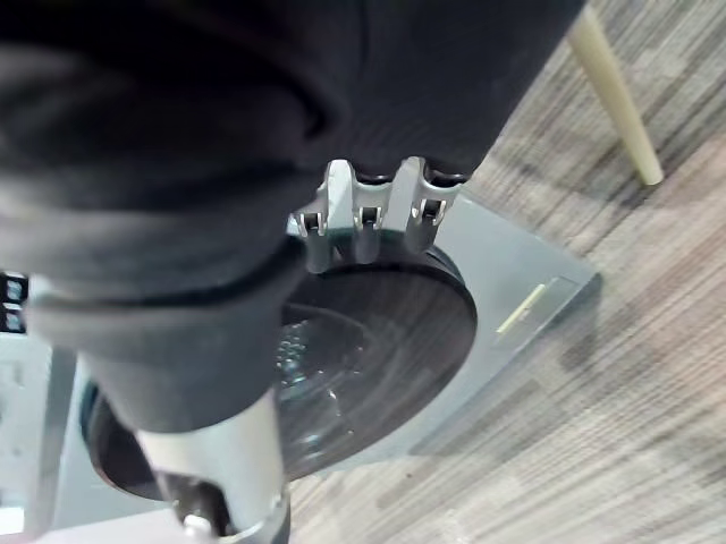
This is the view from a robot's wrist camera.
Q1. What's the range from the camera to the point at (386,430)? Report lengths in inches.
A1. It's roughly 20 inches from the lens.

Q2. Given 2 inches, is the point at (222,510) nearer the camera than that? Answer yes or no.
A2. no

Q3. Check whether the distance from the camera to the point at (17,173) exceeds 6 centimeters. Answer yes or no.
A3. no

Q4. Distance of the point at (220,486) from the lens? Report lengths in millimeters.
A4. About 73 millimeters from the camera.

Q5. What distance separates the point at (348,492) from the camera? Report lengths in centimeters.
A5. Depth: 100 centimeters.

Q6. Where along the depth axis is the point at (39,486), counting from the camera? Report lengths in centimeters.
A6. Somewhere near 29 centimeters.

